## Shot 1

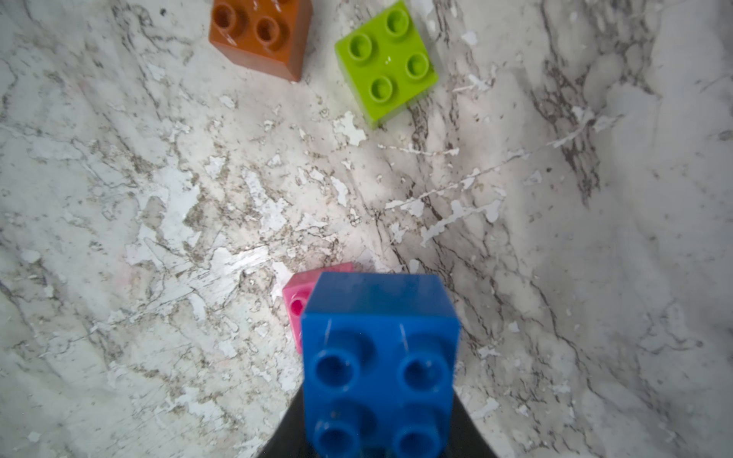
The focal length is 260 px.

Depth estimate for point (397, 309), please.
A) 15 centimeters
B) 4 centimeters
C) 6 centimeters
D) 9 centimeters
C) 6 centimeters
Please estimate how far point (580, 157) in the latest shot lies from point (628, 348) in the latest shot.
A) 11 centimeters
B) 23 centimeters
A) 11 centimeters
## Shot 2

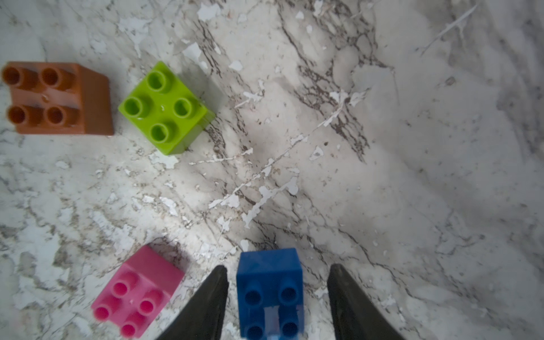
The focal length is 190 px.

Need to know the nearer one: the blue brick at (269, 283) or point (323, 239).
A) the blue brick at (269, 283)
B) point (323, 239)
A) the blue brick at (269, 283)
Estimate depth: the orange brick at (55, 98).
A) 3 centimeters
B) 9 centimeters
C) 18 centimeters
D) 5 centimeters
B) 9 centimeters
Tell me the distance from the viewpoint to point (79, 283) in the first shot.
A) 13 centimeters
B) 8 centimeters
A) 13 centimeters
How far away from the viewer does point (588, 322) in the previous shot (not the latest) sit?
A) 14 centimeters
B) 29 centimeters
A) 14 centimeters
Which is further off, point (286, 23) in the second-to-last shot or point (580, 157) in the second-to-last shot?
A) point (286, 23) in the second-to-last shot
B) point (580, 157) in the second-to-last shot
B) point (580, 157) in the second-to-last shot
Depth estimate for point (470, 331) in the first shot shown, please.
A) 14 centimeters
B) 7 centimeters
A) 14 centimeters
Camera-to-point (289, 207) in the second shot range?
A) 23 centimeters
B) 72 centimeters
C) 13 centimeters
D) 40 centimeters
C) 13 centimeters
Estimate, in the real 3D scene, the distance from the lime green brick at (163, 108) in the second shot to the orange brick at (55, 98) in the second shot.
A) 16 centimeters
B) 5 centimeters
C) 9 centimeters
B) 5 centimeters
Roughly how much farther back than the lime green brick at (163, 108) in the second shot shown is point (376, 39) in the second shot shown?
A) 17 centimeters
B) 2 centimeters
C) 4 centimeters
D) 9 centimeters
B) 2 centimeters
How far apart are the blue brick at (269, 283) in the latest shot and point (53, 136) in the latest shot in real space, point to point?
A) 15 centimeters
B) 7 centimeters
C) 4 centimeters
A) 15 centimeters
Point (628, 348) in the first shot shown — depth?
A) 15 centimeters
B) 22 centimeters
A) 15 centimeters
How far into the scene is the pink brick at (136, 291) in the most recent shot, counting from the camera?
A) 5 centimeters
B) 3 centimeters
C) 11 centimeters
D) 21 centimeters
C) 11 centimeters
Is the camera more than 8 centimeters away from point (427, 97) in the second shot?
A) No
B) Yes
B) Yes
